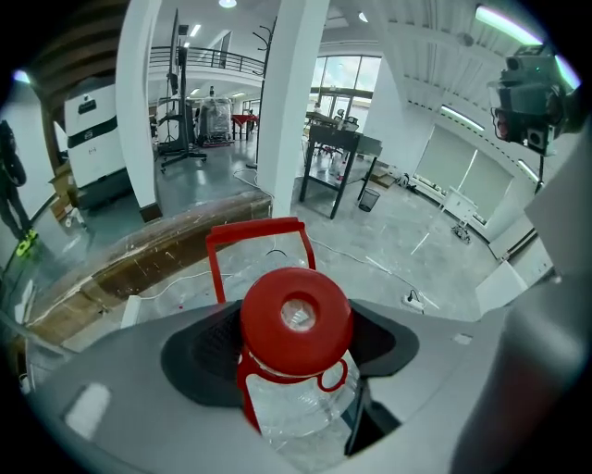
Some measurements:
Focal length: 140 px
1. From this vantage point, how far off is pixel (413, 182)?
406 centimeters
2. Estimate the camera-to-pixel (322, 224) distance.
140 centimeters
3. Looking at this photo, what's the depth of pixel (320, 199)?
185 centimeters
